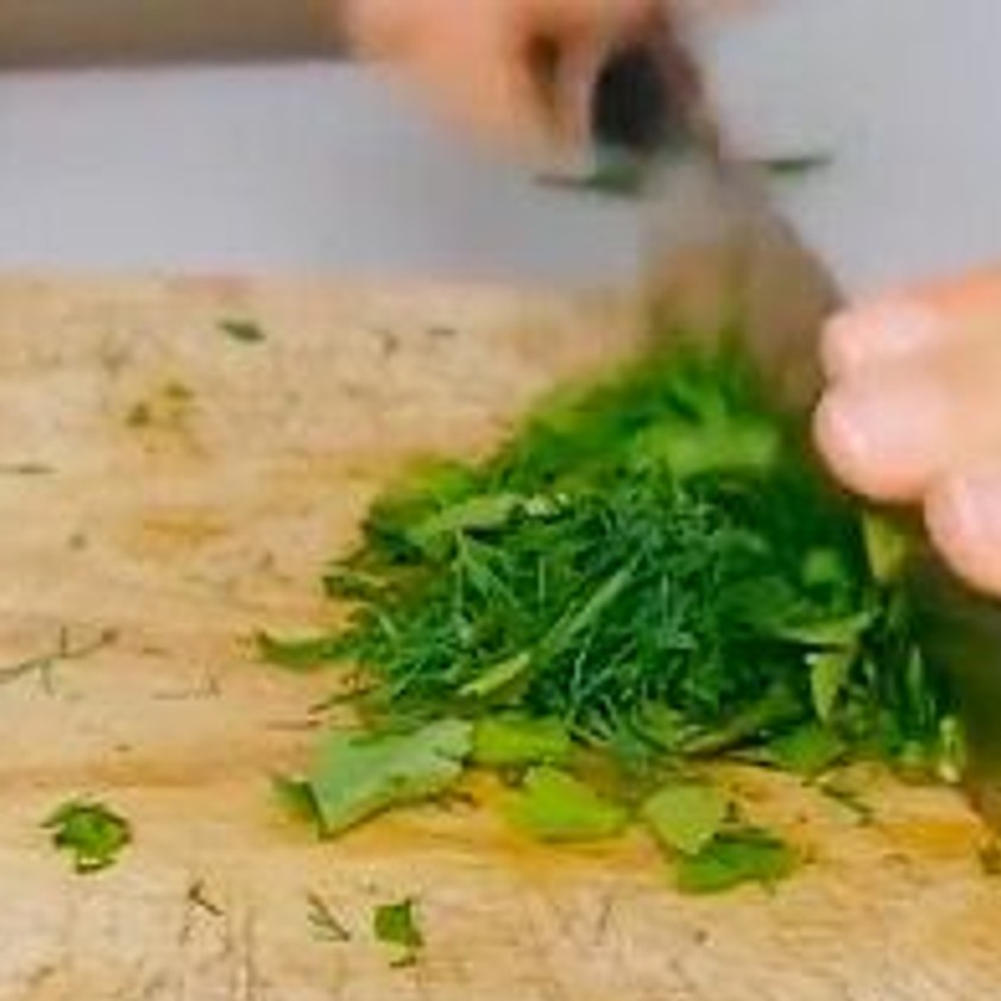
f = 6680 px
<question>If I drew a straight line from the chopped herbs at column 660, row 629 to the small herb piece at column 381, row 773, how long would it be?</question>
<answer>around 3.7 cm</answer>
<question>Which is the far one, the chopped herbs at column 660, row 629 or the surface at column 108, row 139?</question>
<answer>the surface at column 108, row 139</answer>
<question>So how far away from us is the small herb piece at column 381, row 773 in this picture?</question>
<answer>around 73.5 cm</answer>
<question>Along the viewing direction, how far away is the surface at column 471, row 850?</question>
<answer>around 73.0 cm</answer>
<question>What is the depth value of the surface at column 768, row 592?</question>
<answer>around 75.5 cm</answer>
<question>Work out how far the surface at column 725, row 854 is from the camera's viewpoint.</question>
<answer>around 72.6 cm</answer>
